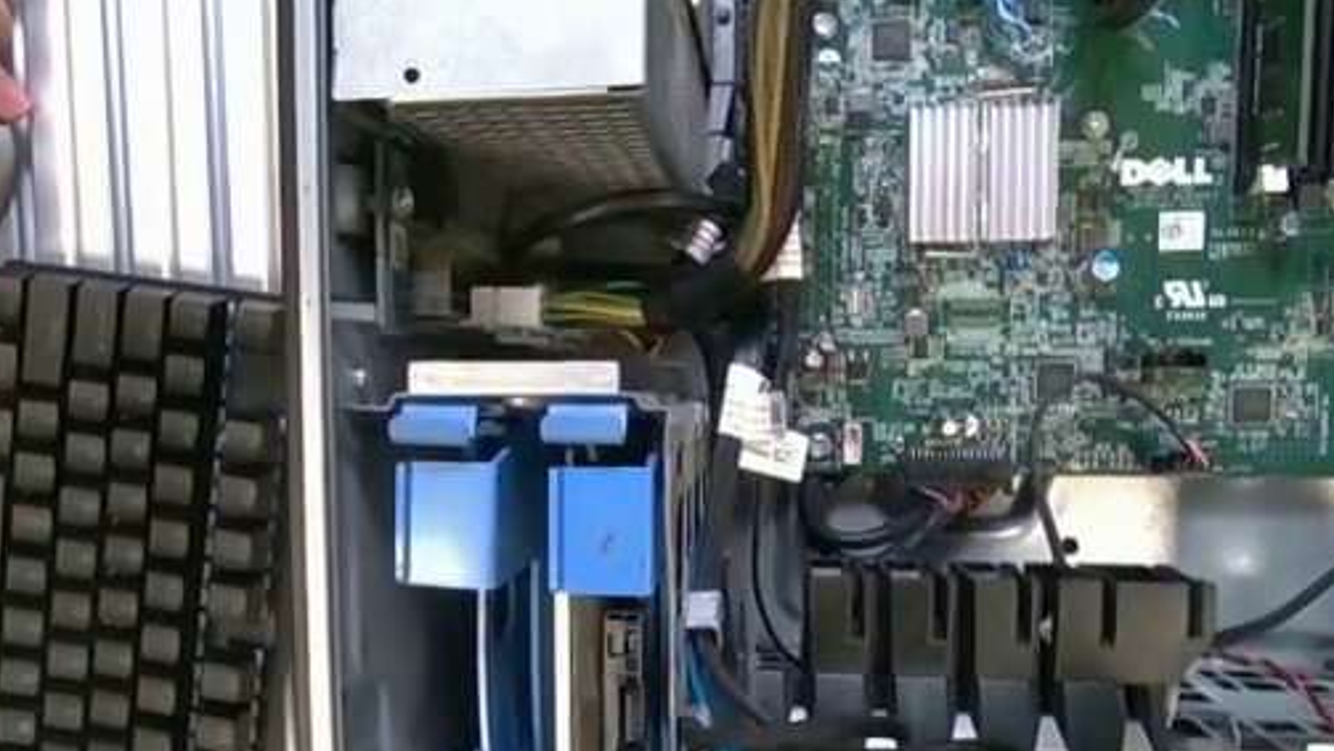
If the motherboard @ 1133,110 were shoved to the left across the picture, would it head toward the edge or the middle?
the middle
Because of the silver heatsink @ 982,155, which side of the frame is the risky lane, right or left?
right
